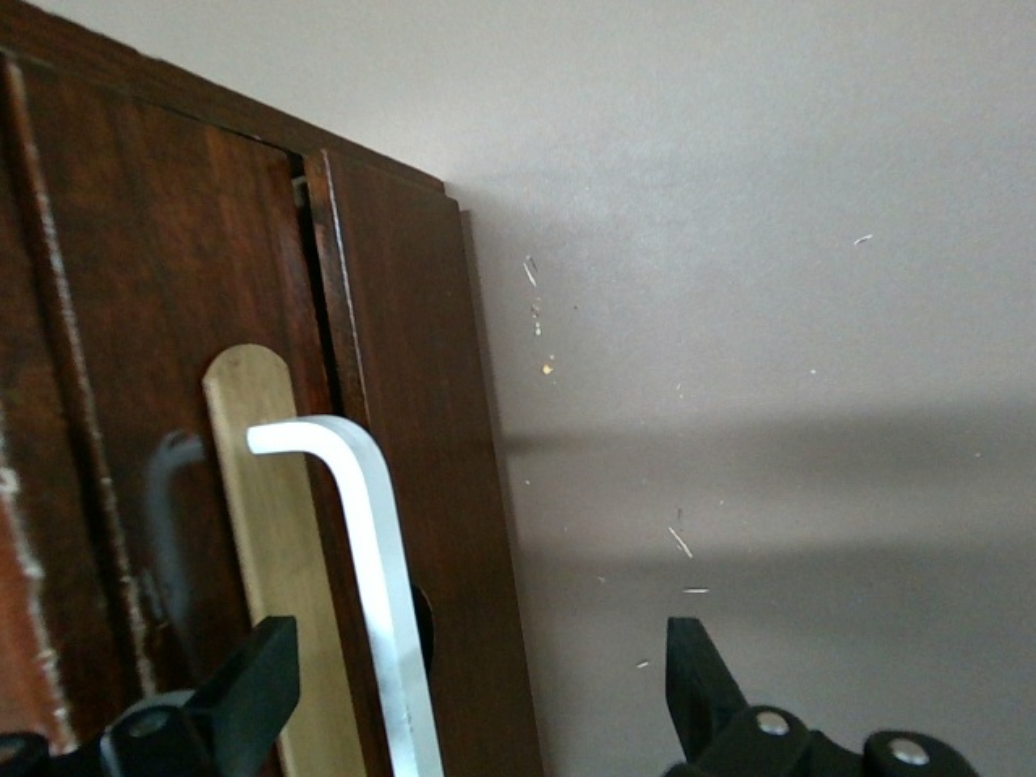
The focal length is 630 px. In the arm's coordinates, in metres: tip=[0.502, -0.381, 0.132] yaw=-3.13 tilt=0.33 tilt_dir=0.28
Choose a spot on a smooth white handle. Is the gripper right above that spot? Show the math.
Smooth white handle: at (332, 437)
Spot straight below the gripper: (593, 477)
Offset right in the picture ≈ -0.031 m
Offset up in the picture ≈ 0.054 m
Picture right, in the arm's axes = (cos(yaw), sin(yaw)) = (cos(-3.13), sin(-3.13)) = (-1.000, -0.012)
Picture up, in the arm's axes = (-sin(yaw), cos(yaw)) = (0.012, -1.000)
Move = offset right × picture right + offset up × picture up = -0.031 × (-1.000, -0.012) + 0.054 × (0.012, -1.000) = (0.032, -0.054) m
Target = tip + move = (0.502, -0.381) + (0.032, -0.054) = (0.534, -0.435) m
Distance to move = √(0.032² + (-0.054)²) = 0.063 m
Lined up (within 0.02 m)? 0.063 ≥ 0.02, so no
